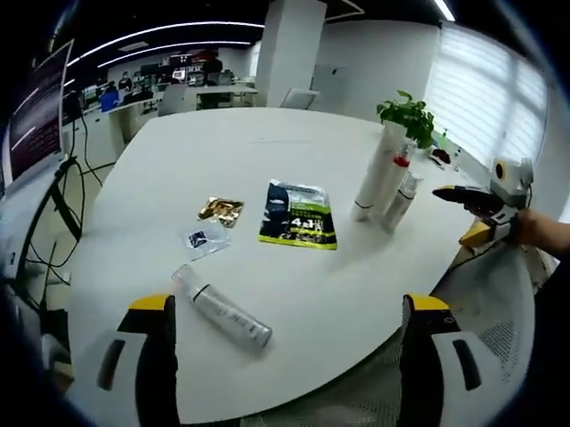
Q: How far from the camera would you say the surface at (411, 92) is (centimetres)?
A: 174.0
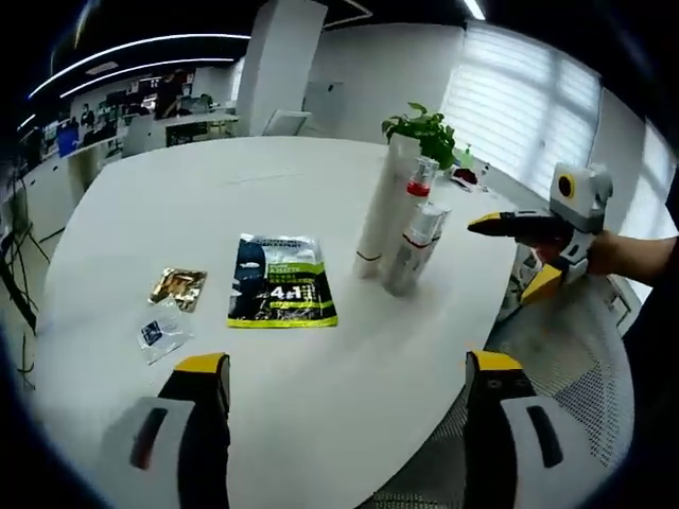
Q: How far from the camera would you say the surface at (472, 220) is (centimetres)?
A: 64.8
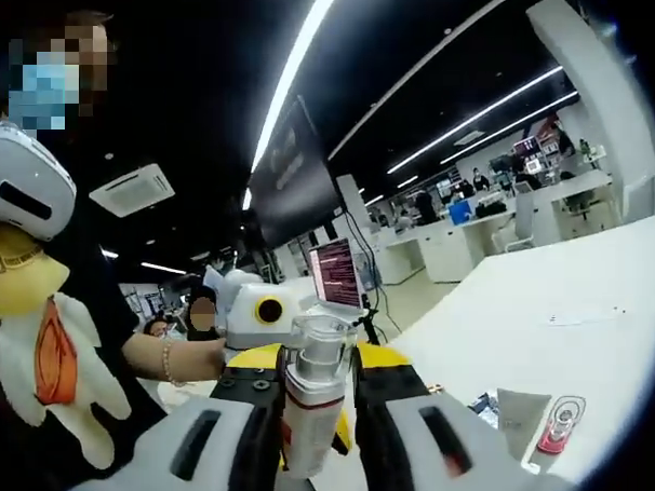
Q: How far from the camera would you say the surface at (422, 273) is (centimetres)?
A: 377.3
